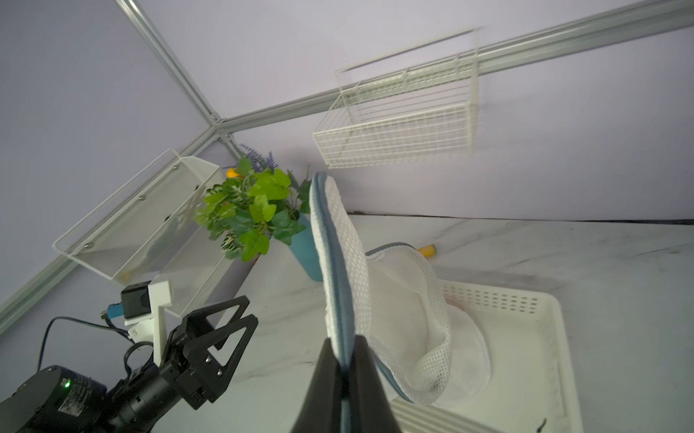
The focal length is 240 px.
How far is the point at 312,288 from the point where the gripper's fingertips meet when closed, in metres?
0.648

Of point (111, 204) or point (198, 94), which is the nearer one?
point (111, 204)

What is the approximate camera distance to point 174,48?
25.52 inches

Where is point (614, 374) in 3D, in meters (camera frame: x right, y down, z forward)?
(0.425, 0.239, 0.380)

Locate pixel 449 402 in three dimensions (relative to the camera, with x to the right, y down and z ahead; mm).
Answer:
(190, 319, 432)

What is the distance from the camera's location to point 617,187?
47.1 centimetres

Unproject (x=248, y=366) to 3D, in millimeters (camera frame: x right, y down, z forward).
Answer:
(-245, 378, 633)

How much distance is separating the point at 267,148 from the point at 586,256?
2.745ft

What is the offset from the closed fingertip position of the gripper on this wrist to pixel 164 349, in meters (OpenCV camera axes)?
(-0.213, 0.103, 0.194)

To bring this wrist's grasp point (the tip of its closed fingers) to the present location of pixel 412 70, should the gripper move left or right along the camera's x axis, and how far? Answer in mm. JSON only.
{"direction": "right", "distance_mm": 129}

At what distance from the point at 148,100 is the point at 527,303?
3.190ft

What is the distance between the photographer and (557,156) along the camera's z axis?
18.54 inches

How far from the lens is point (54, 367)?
239 mm

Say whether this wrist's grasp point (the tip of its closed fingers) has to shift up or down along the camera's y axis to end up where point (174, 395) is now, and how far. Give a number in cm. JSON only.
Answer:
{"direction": "down", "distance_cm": 14.9}

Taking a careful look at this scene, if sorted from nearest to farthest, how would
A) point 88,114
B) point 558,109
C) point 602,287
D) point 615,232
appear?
1. point 558,109
2. point 602,287
3. point 615,232
4. point 88,114

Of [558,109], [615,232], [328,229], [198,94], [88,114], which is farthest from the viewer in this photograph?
[198,94]

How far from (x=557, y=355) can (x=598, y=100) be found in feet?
1.253

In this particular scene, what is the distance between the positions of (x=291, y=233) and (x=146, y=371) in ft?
0.848

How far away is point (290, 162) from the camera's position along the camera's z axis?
78.6 cm

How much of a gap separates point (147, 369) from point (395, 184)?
1.961 ft

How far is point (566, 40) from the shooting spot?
347 millimetres

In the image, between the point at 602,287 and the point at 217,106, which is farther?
the point at 217,106

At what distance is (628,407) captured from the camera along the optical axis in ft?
1.164

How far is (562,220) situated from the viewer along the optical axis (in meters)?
0.562

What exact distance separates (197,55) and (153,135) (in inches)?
9.16

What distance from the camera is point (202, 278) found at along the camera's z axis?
731 millimetres

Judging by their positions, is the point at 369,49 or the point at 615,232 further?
the point at 615,232
